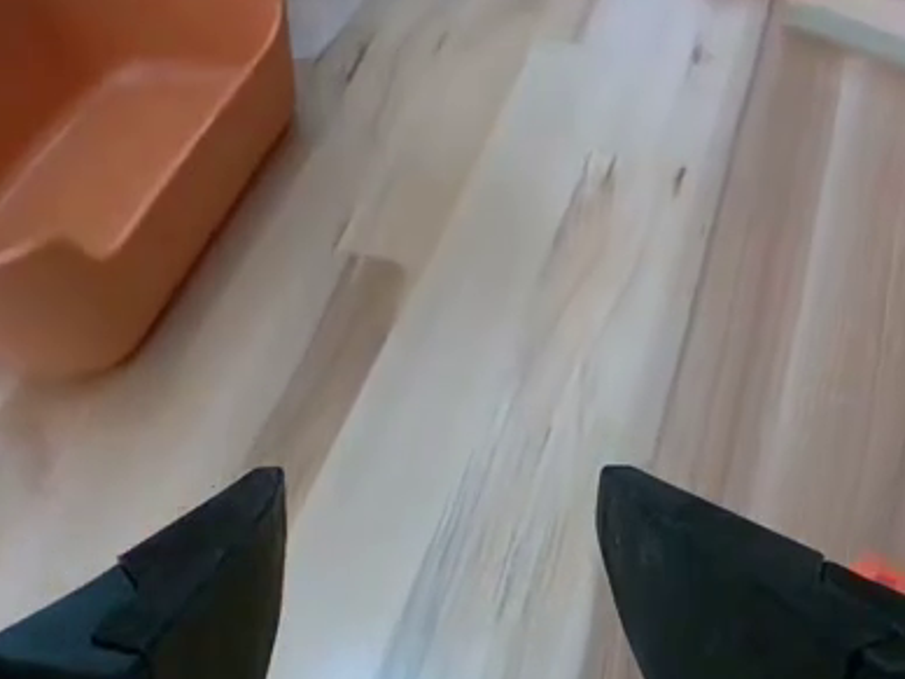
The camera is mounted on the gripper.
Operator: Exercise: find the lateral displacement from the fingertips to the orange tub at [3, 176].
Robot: 18.4 cm to the left, approximately.
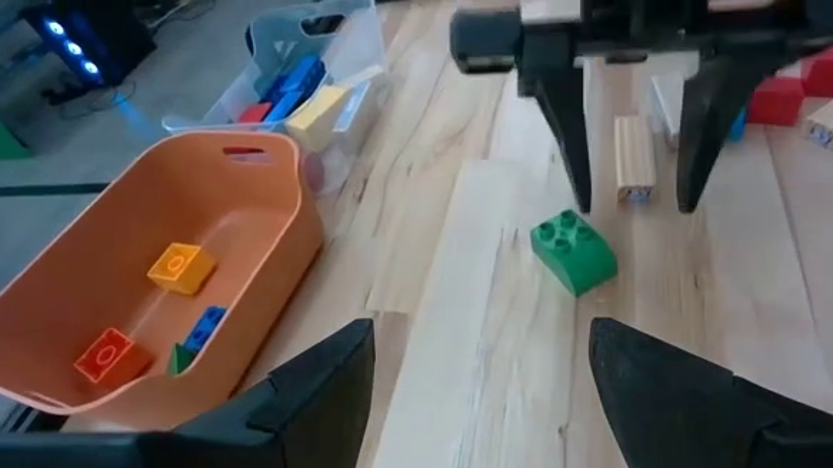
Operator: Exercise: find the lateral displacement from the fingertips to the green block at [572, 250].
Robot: 6.9 cm to the right, approximately.
